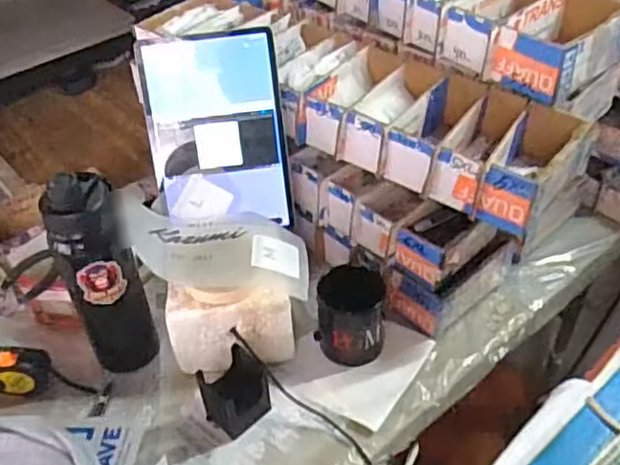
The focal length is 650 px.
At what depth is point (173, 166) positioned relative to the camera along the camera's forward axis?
31.54 inches

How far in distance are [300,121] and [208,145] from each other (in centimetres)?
12.0

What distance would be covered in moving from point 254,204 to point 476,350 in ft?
1.079

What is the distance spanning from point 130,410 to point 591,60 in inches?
26.79

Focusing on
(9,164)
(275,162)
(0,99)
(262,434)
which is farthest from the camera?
(0,99)

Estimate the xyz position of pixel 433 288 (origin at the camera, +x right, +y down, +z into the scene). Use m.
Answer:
(0.146, 0.066, 0.769)

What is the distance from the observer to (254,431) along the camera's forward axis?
73.8 cm

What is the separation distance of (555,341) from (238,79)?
0.940m

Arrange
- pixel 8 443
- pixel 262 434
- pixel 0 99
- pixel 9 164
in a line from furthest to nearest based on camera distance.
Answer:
1. pixel 0 99
2. pixel 9 164
3. pixel 262 434
4. pixel 8 443

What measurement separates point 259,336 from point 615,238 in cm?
54.7

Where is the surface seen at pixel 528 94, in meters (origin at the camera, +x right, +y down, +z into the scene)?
(0.261, -0.165, 0.783)

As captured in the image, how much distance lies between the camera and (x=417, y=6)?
0.858 m

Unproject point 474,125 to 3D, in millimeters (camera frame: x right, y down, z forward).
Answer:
(210, -137, 839)

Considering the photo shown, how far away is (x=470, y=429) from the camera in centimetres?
147.9

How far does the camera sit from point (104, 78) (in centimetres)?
140.1

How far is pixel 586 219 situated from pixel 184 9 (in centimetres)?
68.3

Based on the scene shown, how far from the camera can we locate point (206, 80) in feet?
2.583

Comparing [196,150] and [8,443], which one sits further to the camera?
[196,150]

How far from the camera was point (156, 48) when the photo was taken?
0.769 metres

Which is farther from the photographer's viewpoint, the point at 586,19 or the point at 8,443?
the point at 586,19

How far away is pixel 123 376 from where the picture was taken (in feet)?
2.620

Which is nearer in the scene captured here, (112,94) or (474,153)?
(474,153)

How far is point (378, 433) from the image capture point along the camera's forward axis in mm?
722
